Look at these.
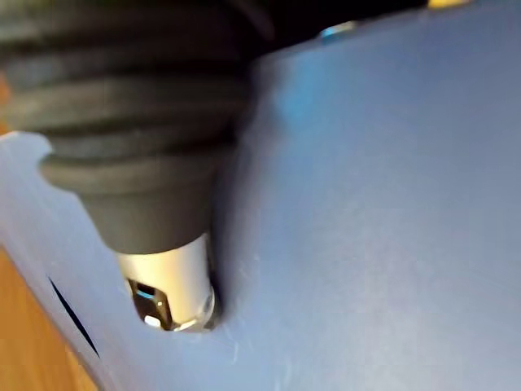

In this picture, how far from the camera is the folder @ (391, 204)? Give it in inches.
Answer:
2.8in.
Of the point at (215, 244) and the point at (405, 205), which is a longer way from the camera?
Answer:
The point at (215, 244).
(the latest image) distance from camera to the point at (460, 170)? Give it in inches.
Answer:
2.4in.
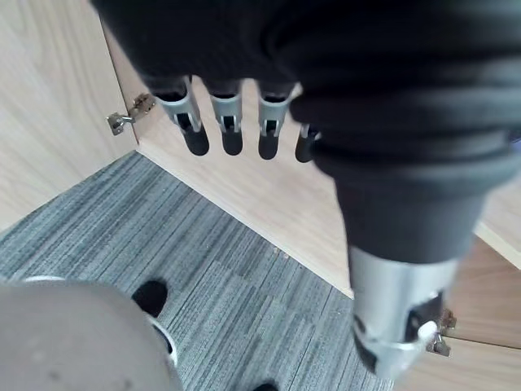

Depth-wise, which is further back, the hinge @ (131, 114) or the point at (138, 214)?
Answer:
The point at (138, 214).
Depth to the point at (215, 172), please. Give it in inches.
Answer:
22.6in.
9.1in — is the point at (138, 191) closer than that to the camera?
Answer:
No.
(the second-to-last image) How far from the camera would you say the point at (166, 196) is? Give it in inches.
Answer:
3.1in.
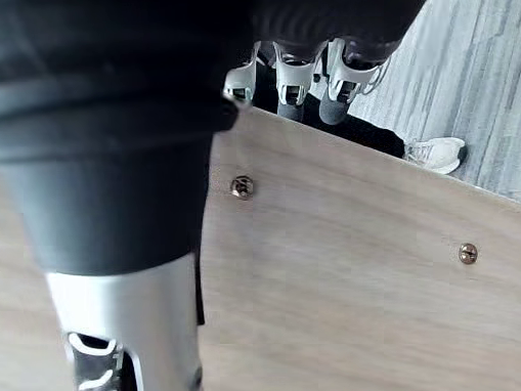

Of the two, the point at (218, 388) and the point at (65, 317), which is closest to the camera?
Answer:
The point at (65, 317).
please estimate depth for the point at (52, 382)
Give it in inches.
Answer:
4.0in.
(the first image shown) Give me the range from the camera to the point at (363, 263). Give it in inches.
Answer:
3.2in.
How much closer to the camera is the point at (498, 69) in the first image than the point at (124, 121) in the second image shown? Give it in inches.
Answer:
15.5in.
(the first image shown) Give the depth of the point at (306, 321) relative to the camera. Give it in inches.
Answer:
4.1in.
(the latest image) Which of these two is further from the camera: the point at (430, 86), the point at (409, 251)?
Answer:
The point at (430, 86).
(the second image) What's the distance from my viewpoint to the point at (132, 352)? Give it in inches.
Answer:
5.5in.
